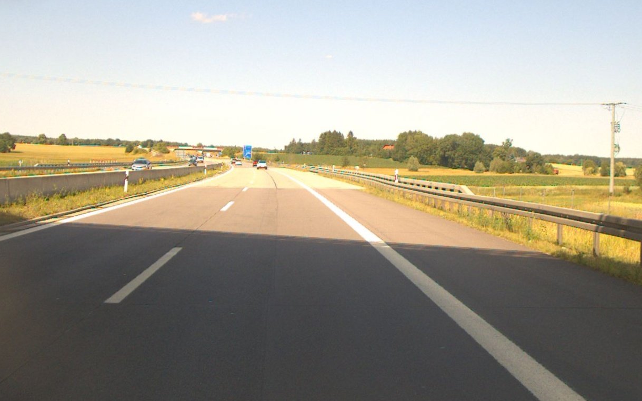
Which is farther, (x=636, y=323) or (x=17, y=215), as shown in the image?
(x=17, y=215)

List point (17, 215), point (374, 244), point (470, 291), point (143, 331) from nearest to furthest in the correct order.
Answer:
point (143, 331)
point (470, 291)
point (374, 244)
point (17, 215)

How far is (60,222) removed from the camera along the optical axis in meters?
21.4

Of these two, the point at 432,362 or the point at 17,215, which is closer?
the point at 432,362

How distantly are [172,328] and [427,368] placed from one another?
8.43 feet

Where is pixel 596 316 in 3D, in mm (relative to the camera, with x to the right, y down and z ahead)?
(2795, 1121, 8751)

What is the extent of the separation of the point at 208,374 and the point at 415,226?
1507 cm

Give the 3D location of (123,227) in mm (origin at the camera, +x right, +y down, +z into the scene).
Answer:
(-4581, 592, 19682)

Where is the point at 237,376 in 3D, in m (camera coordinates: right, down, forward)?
(-0.61, 1.22, 6.24)

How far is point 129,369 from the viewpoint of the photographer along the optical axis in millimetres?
6388

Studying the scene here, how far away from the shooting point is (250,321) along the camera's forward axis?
826 centimetres

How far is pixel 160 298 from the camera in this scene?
31.5ft

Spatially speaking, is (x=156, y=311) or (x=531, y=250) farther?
(x=531, y=250)

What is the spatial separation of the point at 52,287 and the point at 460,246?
8216mm

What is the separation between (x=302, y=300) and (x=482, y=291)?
233cm

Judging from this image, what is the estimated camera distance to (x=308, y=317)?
335 inches

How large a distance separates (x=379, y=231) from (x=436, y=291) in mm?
8811

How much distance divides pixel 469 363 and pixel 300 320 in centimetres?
222

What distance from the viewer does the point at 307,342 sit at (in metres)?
7.37

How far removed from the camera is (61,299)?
9.47 metres

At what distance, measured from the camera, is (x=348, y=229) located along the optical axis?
19872 millimetres

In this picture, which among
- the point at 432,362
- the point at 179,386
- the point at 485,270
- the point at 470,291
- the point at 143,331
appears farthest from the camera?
the point at 485,270

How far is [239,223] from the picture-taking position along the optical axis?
2145 centimetres
